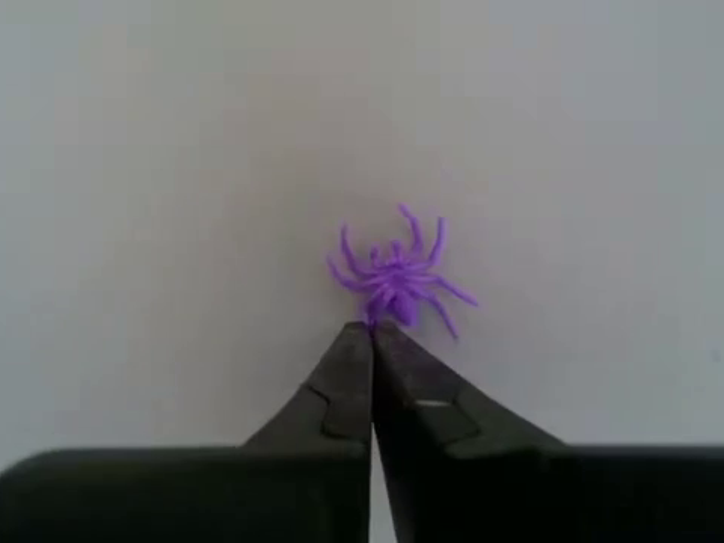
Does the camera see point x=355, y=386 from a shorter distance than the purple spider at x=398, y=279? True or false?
true
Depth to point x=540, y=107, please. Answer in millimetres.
111 millimetres
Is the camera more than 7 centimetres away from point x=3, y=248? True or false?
true
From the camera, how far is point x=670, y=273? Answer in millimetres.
117 millimetres
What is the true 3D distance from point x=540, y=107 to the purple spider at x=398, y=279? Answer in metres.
0.049 metres
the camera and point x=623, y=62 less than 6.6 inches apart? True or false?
true
